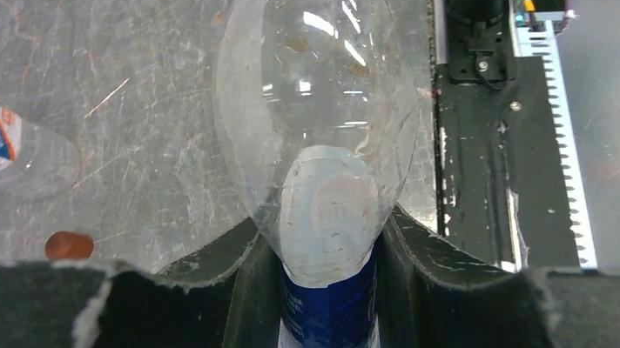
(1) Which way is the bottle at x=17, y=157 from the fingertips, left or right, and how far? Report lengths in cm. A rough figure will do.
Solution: 29 to the left
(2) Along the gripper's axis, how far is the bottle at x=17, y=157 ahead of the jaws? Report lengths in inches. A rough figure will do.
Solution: 5
